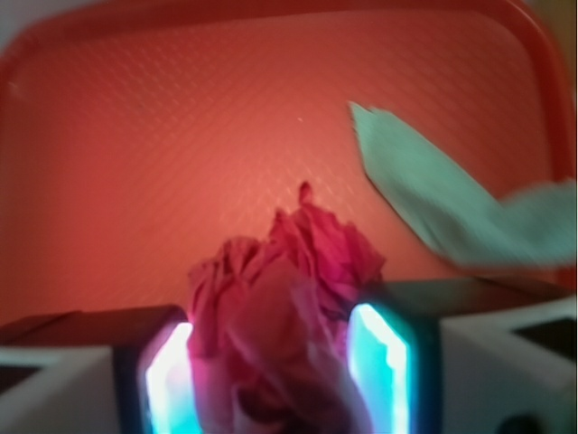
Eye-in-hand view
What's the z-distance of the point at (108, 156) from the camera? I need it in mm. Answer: 186 millimetres
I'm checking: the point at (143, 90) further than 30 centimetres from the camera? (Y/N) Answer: N
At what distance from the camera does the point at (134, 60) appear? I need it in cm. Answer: 19.0 centimetres
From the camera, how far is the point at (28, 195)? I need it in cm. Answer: 18.9 centimetres
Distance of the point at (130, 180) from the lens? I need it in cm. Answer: 18.3 centimetres
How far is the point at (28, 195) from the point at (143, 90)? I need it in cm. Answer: 10.5 centimetres
